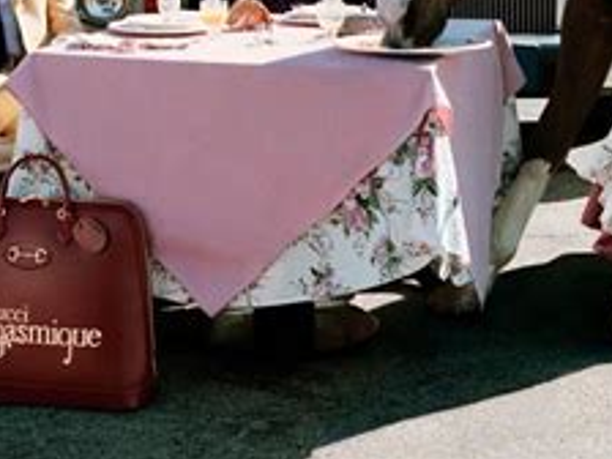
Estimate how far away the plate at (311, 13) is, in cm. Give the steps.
Edge pixels: (274, 18), (376, 10)
True span: about 31.8 cm
Apparent span = sqrt((376 - 274)^2 + (18 - 10)^2) = 102 px
Focal length: about 1530 px
Depth = focal length * true span / apparent span = 1530 * 31.8 / 102 = 477.0 cm
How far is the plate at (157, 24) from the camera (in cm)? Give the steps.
Edge pixels: (106, 28), (203, 22)
True span: about 28.3 cm
Apparent span = sqrt((203 - 106)^2 + (28 - 22)^2) = 97 px
Depth = focal length * true span / apparent span = 1530 * 28.3 / 97 = 446.4 cm
